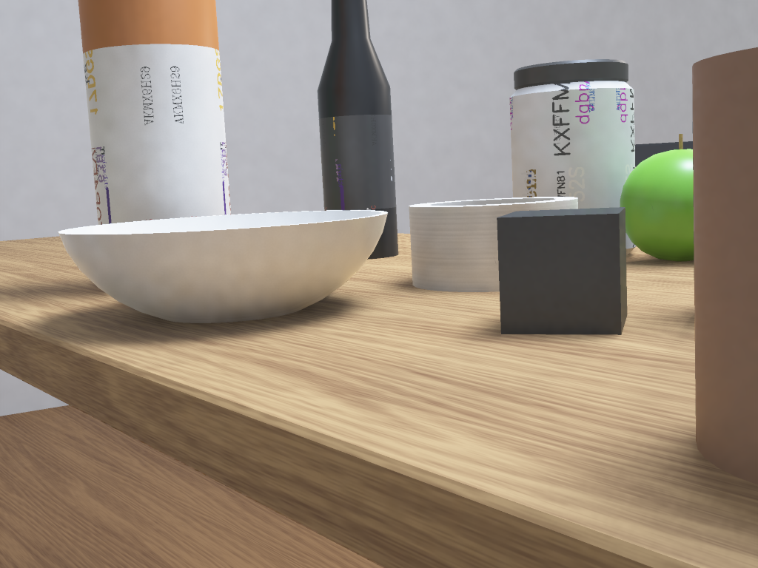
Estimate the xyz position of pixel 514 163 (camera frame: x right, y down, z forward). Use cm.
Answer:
(9.9, -8.8, 66.5)

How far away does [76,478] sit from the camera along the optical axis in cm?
257.3

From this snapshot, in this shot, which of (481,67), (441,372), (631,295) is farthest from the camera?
(481,67)

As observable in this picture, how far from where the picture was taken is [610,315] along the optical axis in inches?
14.29

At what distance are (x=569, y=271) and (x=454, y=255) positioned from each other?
0.493 feet

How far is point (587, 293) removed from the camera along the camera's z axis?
365 millimetres

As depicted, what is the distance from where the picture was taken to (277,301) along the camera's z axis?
1.422ft

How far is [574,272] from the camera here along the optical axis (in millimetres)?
365

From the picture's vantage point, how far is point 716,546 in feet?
0.532

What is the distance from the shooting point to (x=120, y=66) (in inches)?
22.18

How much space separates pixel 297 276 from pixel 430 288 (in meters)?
0.124

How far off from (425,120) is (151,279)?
3783 millimetres

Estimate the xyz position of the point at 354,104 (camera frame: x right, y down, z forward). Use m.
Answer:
(-0.020, -0.142, 0.719)

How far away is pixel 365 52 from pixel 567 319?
41.9 cm

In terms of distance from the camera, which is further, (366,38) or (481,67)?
(481,67)

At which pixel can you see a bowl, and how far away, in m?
(226, 262), 0.403 m

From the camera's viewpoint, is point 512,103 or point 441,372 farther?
point 512,103

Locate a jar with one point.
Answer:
(573,132)

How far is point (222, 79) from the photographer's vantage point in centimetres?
363.9
